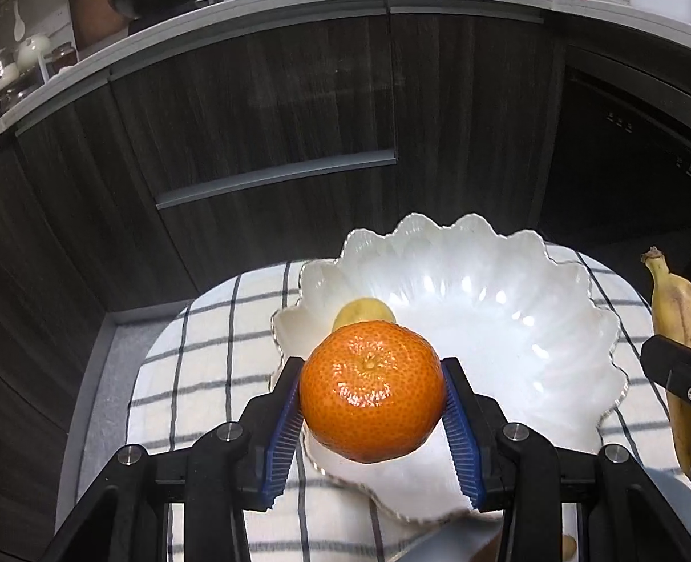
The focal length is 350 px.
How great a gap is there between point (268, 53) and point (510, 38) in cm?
51.1

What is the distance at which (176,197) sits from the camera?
76.3cm

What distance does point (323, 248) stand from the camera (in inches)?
36.03

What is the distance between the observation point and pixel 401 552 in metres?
0.180

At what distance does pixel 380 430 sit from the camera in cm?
8.7

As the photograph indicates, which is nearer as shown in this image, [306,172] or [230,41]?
[230,41]

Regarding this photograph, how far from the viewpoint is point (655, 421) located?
0.694 ft

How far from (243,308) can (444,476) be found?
275 millimetres

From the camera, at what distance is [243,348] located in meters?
0.350

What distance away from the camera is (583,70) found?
50.8 cm

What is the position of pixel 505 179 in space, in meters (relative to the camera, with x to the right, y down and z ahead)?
(0.413, -0.264, 0.817)

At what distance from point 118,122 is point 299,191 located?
46.6 cm

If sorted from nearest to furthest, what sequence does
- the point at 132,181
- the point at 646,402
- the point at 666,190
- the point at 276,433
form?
1. the point at 276,433
2. the point at 646,402
3. the point at 666,190
4. the point at 132,181

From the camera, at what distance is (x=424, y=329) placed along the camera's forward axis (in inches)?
12.93

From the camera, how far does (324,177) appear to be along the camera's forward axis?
30.55 inches

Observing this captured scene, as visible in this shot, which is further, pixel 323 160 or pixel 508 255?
pixel 323 160

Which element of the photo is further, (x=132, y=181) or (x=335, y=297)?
(x=132, y=181)

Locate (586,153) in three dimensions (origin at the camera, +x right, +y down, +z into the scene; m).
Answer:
(0.520, -0.279, 0.597)

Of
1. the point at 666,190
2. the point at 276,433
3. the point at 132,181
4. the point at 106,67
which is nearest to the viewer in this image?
the point at 276,433

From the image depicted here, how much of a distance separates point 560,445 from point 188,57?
812mm

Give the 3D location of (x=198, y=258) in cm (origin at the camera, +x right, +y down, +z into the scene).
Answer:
(-39.9, -6.0, 89.1)

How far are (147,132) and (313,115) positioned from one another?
375mm

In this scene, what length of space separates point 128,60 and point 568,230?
1.085m
